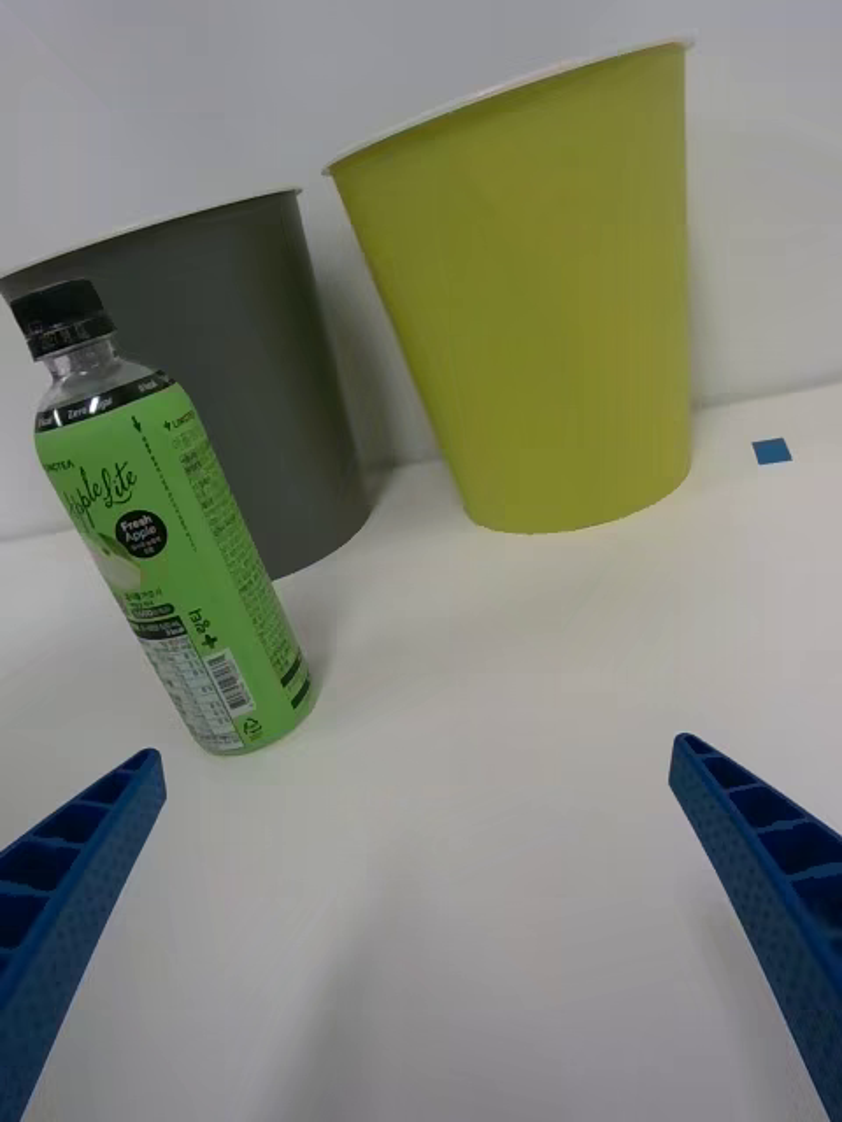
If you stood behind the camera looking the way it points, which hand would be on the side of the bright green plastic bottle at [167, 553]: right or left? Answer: left
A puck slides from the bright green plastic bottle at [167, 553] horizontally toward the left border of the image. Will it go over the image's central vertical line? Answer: no
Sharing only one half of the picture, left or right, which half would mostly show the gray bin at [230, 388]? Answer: left
